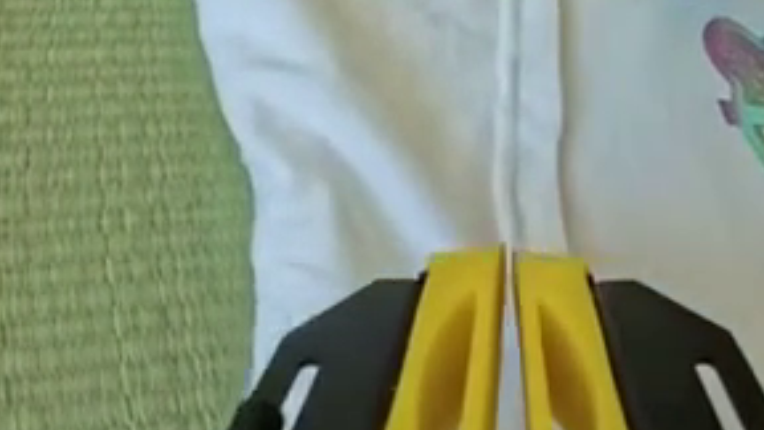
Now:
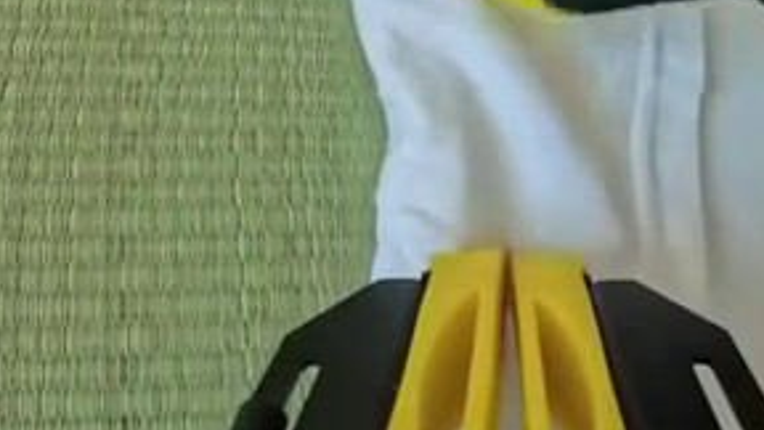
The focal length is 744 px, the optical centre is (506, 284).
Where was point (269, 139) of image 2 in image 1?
[136, 215]
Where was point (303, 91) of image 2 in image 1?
[166, 165]
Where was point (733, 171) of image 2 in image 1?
[592, 200]
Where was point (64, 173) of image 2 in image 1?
out of view
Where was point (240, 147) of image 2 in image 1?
[109, 225]
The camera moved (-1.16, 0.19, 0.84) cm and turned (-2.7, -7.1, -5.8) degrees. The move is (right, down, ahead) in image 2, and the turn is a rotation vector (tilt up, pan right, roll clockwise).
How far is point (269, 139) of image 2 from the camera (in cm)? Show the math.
In image 1: (136, 215)
Lens distortion: too large to triangulate
Depth: about 19.7 cm
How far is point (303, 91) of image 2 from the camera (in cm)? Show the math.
In image 1: (166, 165)
Lens distortion: too large to triangulate
Depth: about 20.6 cm
